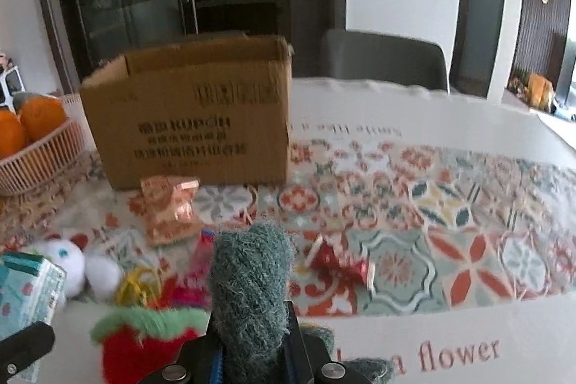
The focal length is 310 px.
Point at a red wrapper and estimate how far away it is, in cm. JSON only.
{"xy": [357, 270], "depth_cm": 25.6}
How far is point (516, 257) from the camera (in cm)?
26.3
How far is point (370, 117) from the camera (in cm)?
49.6
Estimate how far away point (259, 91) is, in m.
0.28
